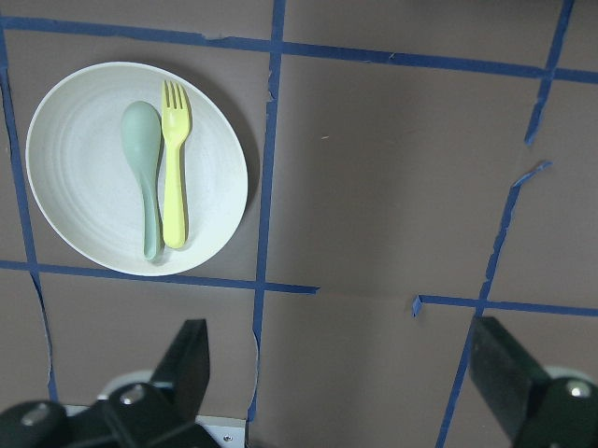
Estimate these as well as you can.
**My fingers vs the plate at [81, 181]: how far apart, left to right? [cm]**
Left by 23.1 cm.

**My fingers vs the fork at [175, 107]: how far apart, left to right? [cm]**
Left by 13.2 cm.

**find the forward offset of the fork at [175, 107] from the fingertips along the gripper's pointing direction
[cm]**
24.4 cm.

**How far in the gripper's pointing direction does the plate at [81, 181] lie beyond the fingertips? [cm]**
26.2 cm.

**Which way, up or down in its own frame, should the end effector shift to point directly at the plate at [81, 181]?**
Up.

